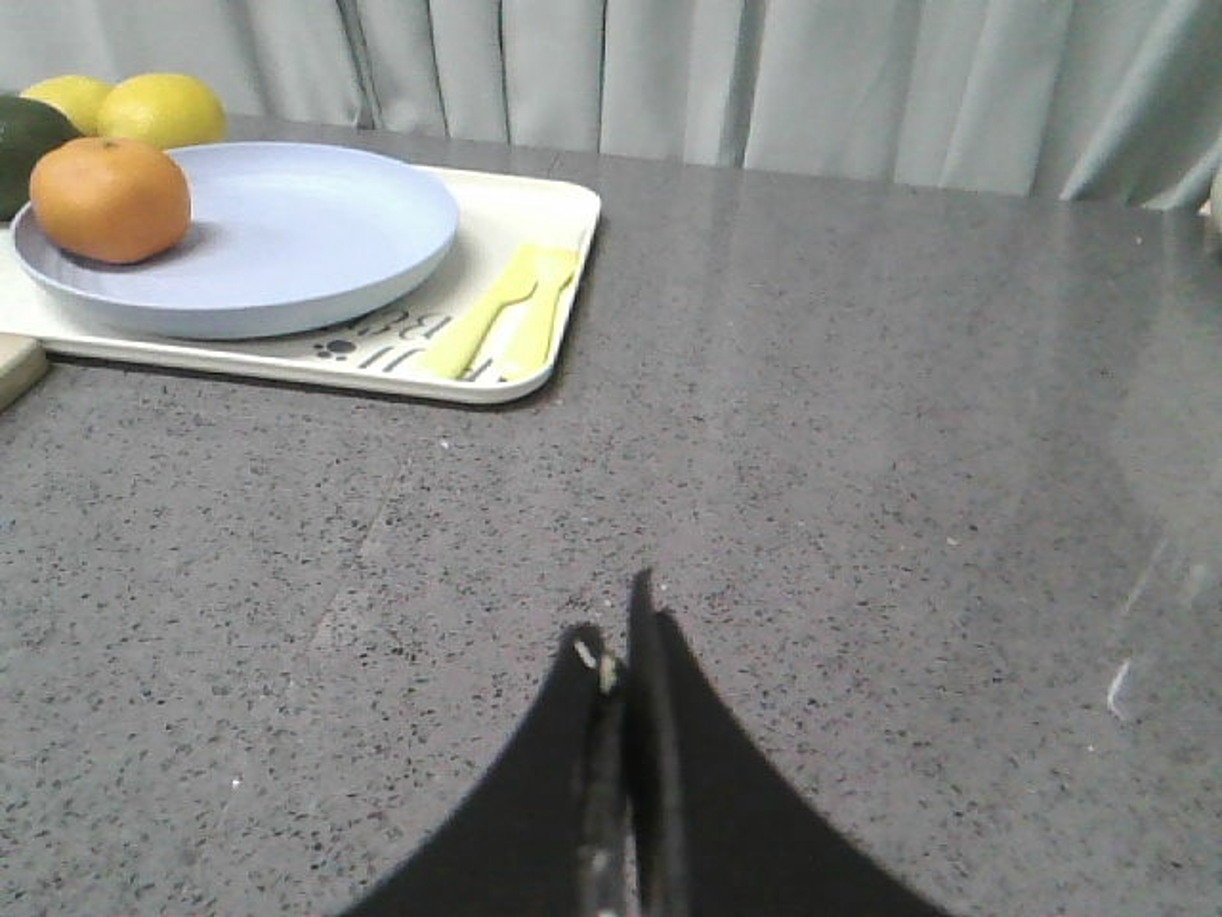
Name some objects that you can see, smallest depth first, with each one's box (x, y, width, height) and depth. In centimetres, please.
- yellow plastic utensil: [414, 245, 123, 133]; 45.9 cm
- white tray: [0, 166, 601, 237]; 45.9 cm
- yellow plastic utensil: [496, 246, 83, 136]; 46.3 cm
- orange fruit: [31, 138, 160, 126]; 47.6 cm
- light blue plate: [11, 141, 447, 199]; 56.6 cm
- yellow fruit: [97, 73, 130, 76]; 58.3 cm
- yellow fruit: [19, 75, 94, 61]; 58.7 cm

